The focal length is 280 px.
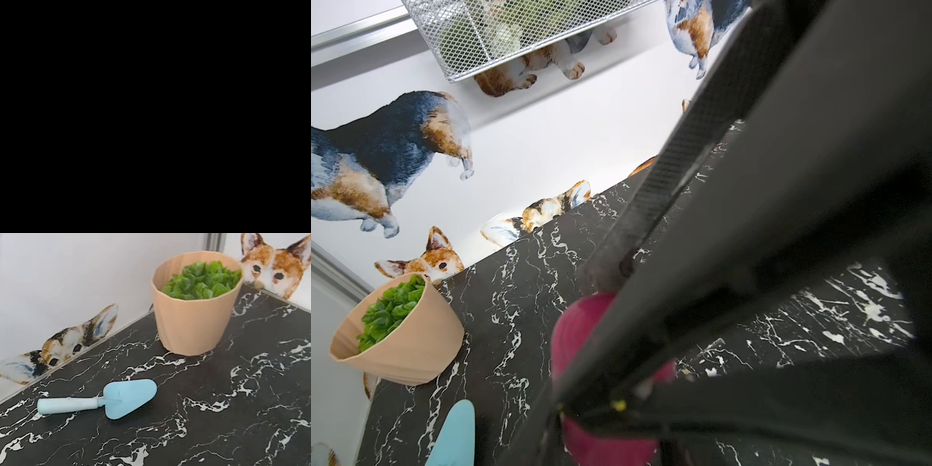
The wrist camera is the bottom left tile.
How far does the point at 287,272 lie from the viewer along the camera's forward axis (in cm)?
65.9

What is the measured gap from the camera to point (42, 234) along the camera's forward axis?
0.44 metres

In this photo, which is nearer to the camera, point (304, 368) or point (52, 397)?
point (52, 397)

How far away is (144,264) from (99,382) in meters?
0.25

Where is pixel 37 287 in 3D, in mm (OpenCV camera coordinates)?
(-203, -101, 472)

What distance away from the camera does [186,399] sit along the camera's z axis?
1.559ft

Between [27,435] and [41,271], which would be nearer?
[27,435]

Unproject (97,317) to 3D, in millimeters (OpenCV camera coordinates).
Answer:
(-124, -62, 595)

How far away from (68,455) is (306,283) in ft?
1.73

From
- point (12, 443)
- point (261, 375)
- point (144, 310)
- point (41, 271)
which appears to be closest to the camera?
point (12, 443)

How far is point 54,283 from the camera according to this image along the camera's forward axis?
1.616 feet

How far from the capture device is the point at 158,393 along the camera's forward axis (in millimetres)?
484

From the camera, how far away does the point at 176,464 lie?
400 millimetres

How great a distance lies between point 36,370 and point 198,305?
1.079 feet

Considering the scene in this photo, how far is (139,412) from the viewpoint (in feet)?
1.50

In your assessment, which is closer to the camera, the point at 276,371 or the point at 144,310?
the point at 276,371

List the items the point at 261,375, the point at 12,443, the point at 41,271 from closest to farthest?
the point at 12,443 < the point at 41,271 < the point at 261,375

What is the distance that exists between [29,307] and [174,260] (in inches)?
10.20

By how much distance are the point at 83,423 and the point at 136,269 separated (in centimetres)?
31.6

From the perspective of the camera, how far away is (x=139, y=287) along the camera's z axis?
0.64 m

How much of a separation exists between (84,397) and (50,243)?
0.24 metres

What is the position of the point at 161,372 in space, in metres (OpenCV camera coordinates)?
(0.006, 0.039, 0.514)

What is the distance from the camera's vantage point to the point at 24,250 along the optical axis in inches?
16.90
